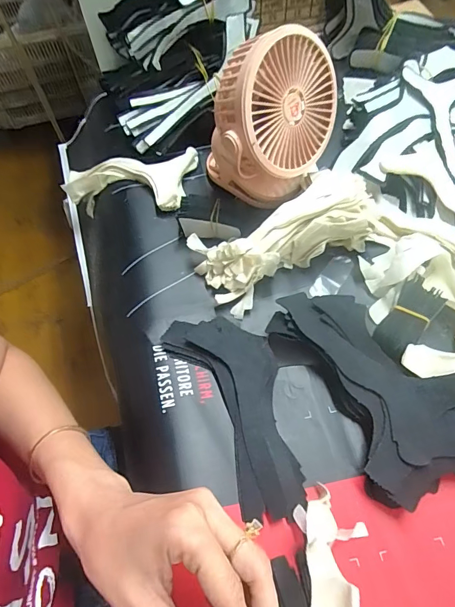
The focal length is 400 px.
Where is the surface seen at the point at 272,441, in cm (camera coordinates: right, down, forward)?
(4.0, 12.4, 34.9)

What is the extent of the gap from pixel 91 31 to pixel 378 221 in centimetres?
47.0

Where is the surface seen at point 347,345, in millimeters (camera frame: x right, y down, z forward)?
(114, 41, 378)

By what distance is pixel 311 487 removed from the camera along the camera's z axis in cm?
33.6

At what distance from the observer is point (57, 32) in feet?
3.700

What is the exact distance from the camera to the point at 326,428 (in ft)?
1.194

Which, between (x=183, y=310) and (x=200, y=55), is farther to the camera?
(x=200, y=55)

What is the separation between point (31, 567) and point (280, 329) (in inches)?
11.43

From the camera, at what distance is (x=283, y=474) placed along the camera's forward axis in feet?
1.097

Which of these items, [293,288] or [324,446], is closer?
[324,446]

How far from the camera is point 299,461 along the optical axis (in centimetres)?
34.7

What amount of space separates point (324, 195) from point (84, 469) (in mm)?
339

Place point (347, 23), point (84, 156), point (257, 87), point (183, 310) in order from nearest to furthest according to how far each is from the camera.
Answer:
point (257, 87), point (183, 310), point (347, 23), point (84, 156)

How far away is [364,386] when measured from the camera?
0.355 m

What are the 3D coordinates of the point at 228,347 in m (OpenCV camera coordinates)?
(0.001, 0.044, 0.389)

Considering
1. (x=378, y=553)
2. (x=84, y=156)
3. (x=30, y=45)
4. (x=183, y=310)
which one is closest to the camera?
(x=378, y=553)

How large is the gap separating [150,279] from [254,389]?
0.555 ft

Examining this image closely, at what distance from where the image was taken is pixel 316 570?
23.8cm

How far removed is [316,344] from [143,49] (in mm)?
430

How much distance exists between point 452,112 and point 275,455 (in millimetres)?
446

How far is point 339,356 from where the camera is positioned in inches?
14.52

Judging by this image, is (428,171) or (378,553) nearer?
(378,553)

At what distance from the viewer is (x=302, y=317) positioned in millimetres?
393
